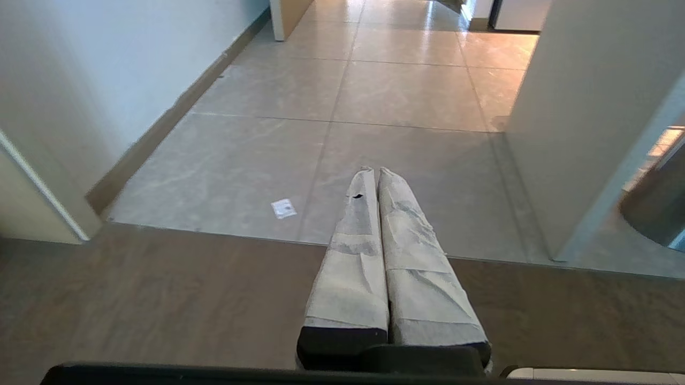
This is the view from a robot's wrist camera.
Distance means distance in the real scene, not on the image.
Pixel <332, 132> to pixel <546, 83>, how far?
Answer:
roughly 73.9 centimetres
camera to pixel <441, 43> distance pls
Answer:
That's 206.6 centimetres.
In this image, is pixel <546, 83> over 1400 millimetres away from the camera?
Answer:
nope
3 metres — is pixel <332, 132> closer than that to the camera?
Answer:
yep
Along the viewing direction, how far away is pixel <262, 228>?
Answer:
Depth: 100.2 centimetres.
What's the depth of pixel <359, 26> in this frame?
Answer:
The camera is 228.7 centimetres from pixel <359, 26>.
